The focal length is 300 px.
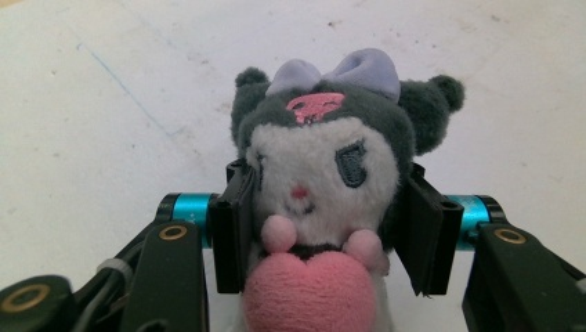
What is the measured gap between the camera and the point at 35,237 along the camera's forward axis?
0.162 meters

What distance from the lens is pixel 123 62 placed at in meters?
0.241

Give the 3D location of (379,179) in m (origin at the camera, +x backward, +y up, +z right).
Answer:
(-0.080, -0.003, 0.023)

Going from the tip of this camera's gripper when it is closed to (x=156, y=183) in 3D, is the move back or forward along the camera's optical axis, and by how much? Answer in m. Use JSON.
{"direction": "forward", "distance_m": 0.066}

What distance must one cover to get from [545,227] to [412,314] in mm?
90

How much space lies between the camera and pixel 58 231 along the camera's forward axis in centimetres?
16.4

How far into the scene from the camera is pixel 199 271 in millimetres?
55

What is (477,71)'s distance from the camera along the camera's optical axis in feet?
0.743

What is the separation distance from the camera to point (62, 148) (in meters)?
0.195

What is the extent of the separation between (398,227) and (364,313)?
3.1 centimetres

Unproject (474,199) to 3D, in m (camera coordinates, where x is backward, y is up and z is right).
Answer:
(-0.081, -0.009, 0.049)

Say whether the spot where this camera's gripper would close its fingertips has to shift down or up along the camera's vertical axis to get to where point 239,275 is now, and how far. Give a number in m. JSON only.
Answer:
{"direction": "down", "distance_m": 0.020}

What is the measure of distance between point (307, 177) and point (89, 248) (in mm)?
144

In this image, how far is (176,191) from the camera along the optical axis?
0.576ft

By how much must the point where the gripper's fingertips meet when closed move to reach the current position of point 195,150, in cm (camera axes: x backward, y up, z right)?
(-7.9, 1.8, -7.2)

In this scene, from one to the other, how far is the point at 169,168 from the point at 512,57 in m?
0.269

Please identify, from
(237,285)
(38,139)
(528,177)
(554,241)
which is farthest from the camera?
(38,139)

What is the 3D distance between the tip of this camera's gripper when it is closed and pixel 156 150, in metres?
0.127

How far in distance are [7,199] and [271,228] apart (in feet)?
0.622

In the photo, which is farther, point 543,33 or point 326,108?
point 543,33

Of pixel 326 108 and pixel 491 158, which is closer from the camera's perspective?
pixel 326 108

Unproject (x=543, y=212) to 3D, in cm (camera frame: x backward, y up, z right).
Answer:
(-16.4, -2.5, 13.8)

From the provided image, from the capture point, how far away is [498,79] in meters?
0.222

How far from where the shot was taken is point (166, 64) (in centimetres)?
23.9

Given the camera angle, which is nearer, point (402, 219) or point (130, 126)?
point (402, 219)

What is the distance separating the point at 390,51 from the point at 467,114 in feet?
0.261

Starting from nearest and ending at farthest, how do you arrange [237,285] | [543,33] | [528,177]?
[237,285] < [528,177] < [543,33]
